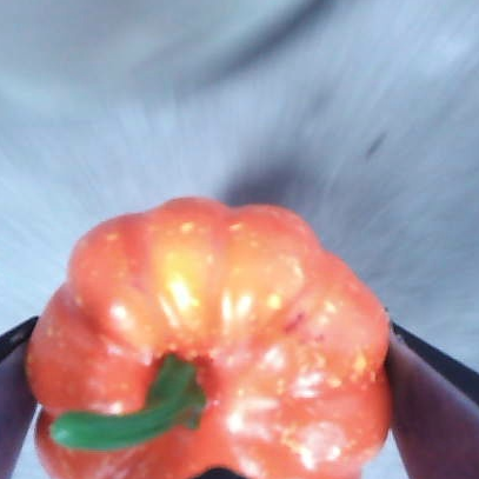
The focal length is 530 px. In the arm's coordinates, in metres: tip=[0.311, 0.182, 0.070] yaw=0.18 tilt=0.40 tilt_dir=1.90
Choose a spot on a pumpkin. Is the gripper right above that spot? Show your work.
Pumpkin: pixel (213, 360)
Where the gripper would land: (210, 331)
Offset right in the picture ≈ 0.002 m
Offset up in the picture ≈ 0.001 m
Picture right, in the arm's axes = (cos(yaw), sin(yaw)) = (cos(0.18), sin(0.18)) = (0.984, 0.179)
Picture up, in the arm's axes = (-sin(yaw), cos(yaw)) = (-0.179, 0.984)
Move = offset right × picture right + offset up × picture up = 0.002 × (0.984, 0.179) + 0.001 × (-0.179, 0.984) = (0.002, 0.001) m
Target = tip + move = (0.311, 0.182) + (0.002, 0.001) = (0.313, 0.183) m
Distance to move = √(0.002² + 0.001²) = 0.002 m
Lined up (within 0.02 m)? 0.002 < 0.02, so yes
